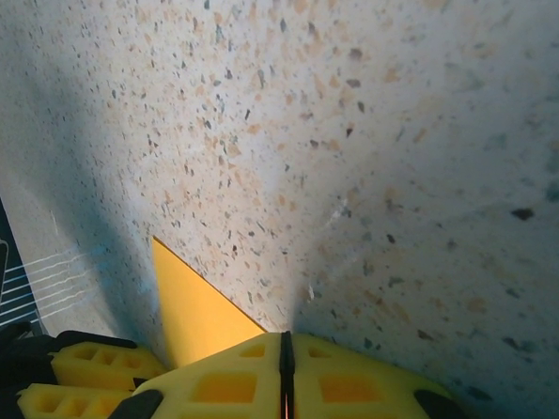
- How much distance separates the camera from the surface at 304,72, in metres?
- The surface at 304,72 sits about 0.067 m away.
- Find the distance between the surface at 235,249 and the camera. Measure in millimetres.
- About 102 mm.
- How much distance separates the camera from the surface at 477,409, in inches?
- Somewhere near 2.4 in.
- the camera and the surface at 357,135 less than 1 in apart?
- no
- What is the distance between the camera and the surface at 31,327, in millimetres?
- Roughly 202 mm from the viewpoint.
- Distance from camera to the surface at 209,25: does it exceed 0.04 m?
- yes
